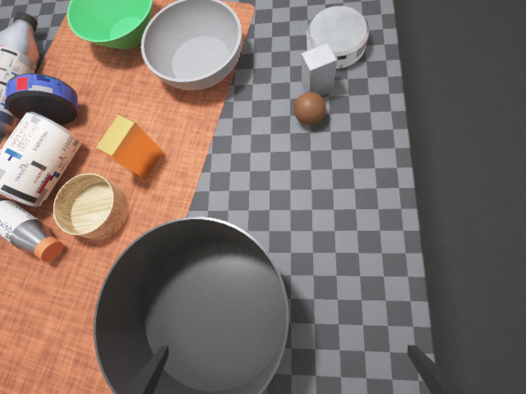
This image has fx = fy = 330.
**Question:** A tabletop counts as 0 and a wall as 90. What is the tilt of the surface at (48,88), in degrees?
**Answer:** around 47°

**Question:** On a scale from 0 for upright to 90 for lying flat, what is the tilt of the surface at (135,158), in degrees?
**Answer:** around 0°

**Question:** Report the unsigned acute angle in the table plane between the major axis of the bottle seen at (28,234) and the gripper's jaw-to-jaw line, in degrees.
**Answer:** around 32°

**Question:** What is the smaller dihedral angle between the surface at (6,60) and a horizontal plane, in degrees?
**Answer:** around 39°

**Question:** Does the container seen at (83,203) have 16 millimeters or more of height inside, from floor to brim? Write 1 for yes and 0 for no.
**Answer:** 1

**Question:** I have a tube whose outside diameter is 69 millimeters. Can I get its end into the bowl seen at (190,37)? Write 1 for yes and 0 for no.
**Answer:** 1

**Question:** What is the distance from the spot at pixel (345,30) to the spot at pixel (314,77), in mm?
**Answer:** around 95 millimeters

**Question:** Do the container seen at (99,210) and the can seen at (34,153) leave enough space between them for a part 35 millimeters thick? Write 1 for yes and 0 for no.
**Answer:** 0

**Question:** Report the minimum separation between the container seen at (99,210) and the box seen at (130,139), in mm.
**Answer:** around 25 millimeters

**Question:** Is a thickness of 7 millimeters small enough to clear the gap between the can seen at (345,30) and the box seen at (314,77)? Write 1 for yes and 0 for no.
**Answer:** 1

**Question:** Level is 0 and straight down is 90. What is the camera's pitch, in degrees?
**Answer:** around 72°

